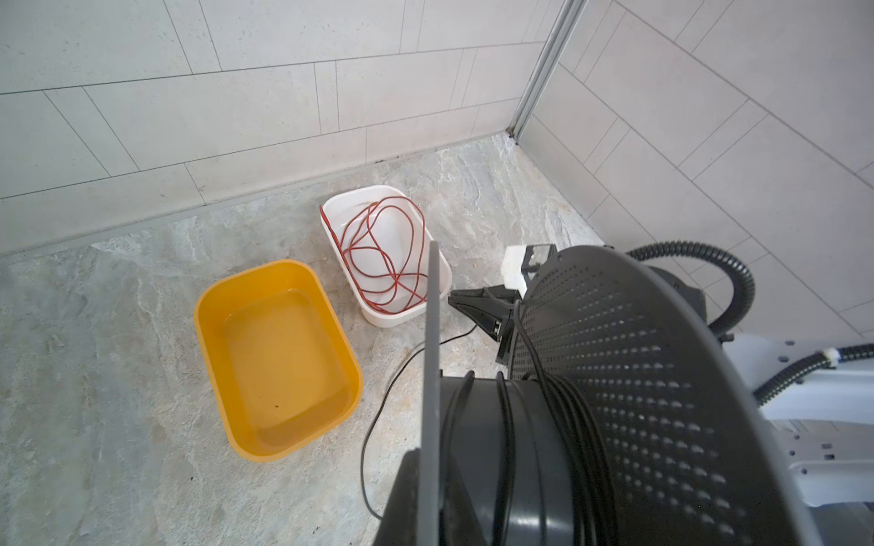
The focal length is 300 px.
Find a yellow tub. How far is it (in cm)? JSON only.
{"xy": [283, 370], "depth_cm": 44.8}
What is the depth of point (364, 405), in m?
0.452
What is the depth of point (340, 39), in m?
0.489
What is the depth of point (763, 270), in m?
0.562
